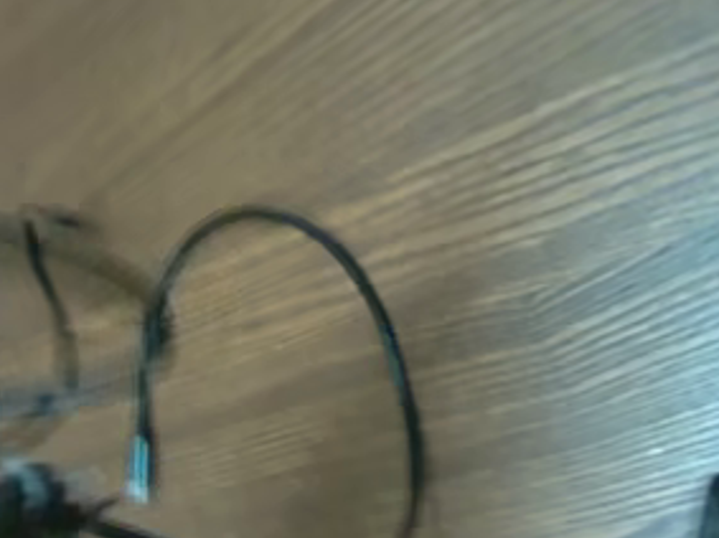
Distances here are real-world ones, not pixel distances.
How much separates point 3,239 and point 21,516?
48.9cm

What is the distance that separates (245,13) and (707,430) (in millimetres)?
314

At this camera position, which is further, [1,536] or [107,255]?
[107,255]

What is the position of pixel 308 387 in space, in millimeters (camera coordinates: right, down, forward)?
(-22, 52, 376)

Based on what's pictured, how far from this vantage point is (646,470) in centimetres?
28.8

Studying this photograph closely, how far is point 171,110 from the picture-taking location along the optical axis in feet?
1.52

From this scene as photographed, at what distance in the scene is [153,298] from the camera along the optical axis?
444 millimetres

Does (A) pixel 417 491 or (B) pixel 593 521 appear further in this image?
(A) pixel 417 491

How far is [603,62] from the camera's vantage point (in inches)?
12.69

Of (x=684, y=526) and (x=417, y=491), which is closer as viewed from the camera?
(x=684, y=526)

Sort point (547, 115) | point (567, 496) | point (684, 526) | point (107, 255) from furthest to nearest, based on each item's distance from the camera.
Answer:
point (107, 255), point (547, 115), point (567, 496), point (684, 526)

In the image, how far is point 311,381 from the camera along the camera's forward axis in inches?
14.80

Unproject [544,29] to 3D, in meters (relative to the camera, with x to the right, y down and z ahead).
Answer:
(0.079, -0.102, 0.340)

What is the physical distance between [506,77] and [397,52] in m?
0.06

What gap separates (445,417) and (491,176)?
10.1 cm

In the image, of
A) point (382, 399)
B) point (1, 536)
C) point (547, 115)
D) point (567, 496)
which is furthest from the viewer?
point (382, 399)

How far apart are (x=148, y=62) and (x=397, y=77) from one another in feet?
0.59

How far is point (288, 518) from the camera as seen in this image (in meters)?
0.37

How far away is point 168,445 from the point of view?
1.373ft

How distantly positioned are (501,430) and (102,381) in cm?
23.4

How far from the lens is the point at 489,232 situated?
0.34 m

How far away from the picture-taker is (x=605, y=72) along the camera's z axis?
0.32 metres

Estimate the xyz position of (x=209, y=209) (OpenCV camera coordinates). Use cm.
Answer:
(-7.7, -3.2, 43.3)
